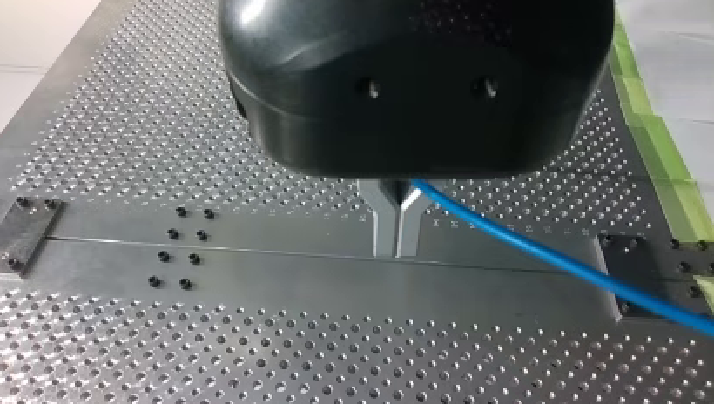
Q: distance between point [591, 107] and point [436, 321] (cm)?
40.4 cm
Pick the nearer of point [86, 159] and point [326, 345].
point [326, 345]
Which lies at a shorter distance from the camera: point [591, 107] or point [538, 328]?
point [538, 328]
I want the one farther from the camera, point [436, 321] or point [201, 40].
point [201, 40]
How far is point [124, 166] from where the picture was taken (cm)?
62.2 cm
